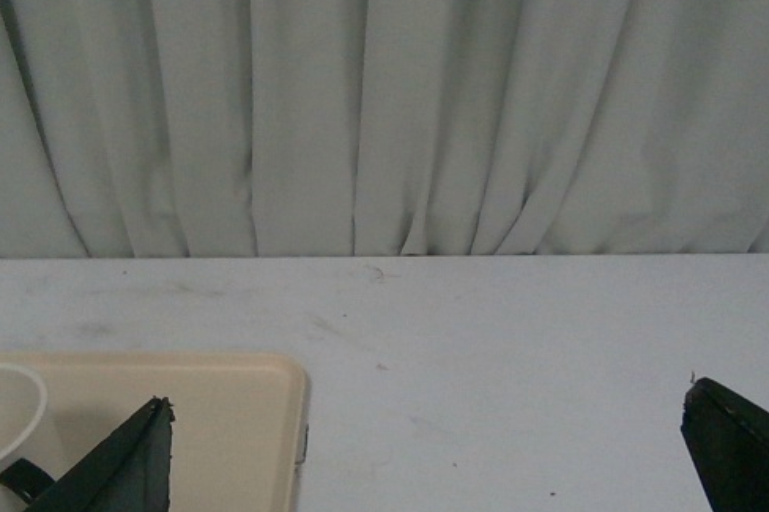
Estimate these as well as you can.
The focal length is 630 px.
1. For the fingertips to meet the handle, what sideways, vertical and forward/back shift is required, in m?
Left: 0.163 m, down: 0.167 m and forward: 0.127 m
